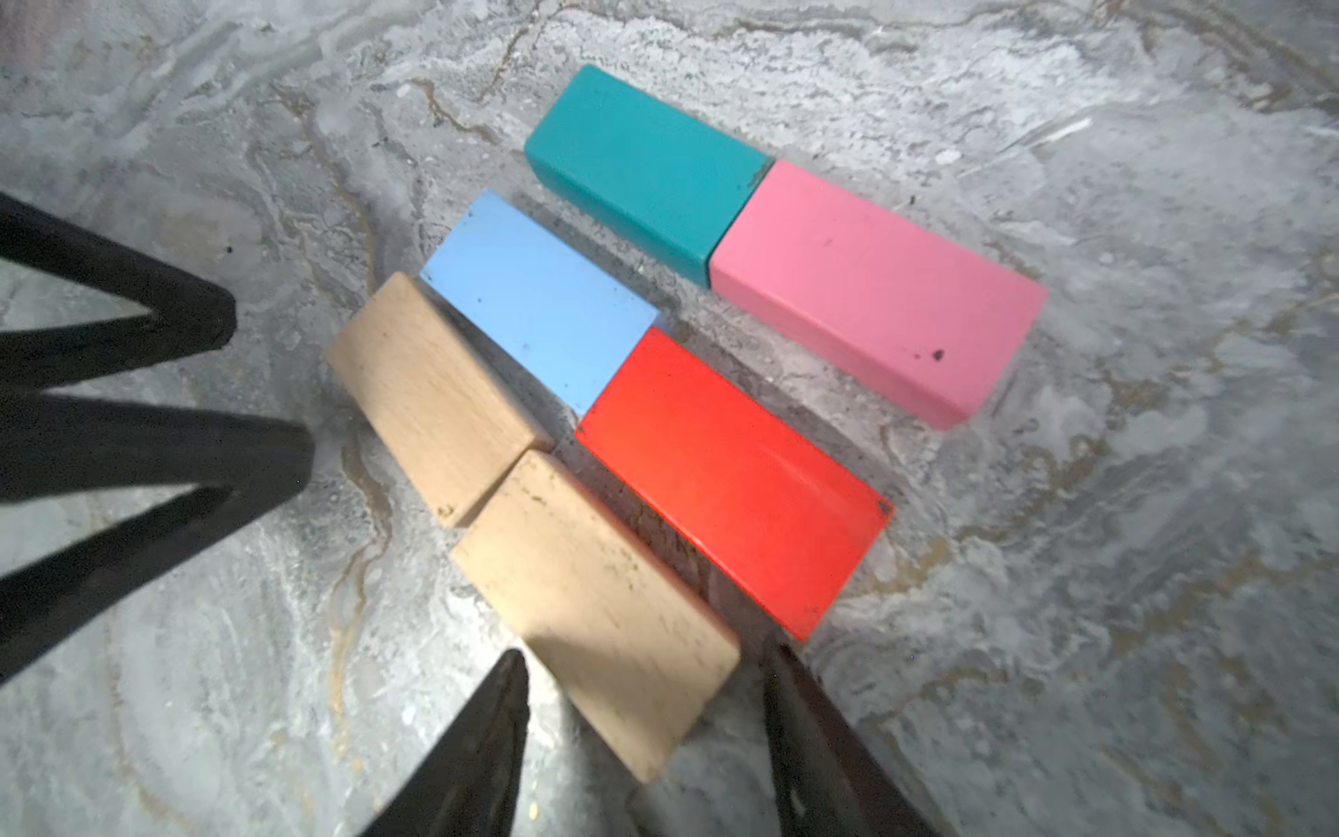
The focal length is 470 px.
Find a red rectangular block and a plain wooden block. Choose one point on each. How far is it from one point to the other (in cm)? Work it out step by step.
Red rectangular block: pixel (755, 495), depth ≈ 8.8 cm
Plain wooden block: pixel (639, 652), depth ≈ 8.8 cm
Gap across the image ≈ 3.5 cm
Depth gap = 8.8 − 8.8 = 0.0 cm
Total distance = √(gap across the image² + depth gap²) = √(3.5² + 0.0²) = 3.5 cm
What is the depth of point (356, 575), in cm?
11.7
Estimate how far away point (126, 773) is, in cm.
11.8
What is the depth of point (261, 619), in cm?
12.0
